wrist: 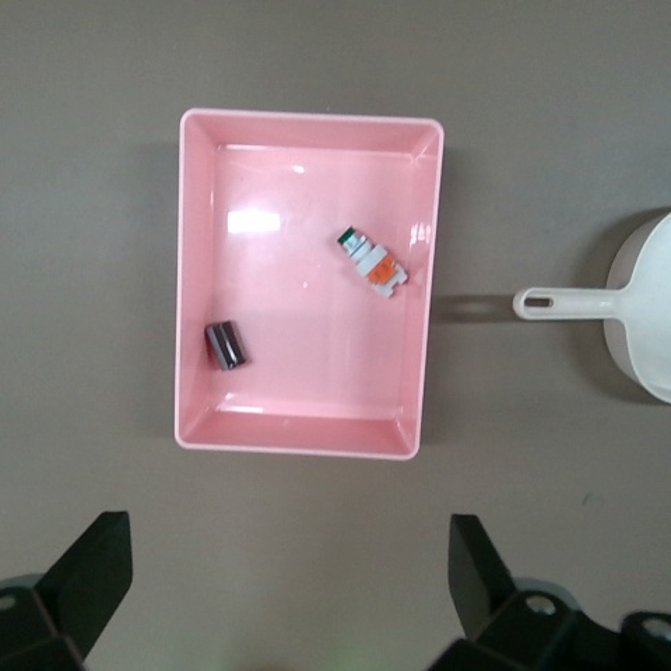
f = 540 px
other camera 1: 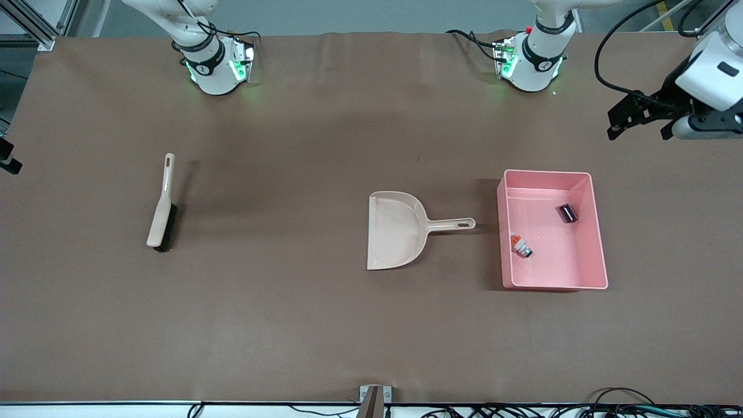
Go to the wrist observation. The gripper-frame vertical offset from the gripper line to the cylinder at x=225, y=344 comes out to 2 cm up.
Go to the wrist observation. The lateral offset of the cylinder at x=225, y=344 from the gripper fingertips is 10 cm to the left.
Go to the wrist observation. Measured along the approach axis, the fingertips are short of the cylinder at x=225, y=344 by 43 cm.
